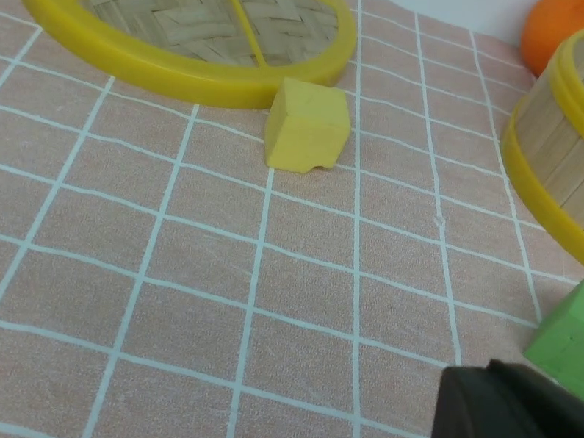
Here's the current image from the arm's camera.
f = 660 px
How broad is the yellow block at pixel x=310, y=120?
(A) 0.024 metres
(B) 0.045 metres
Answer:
(B) 0.045 metres
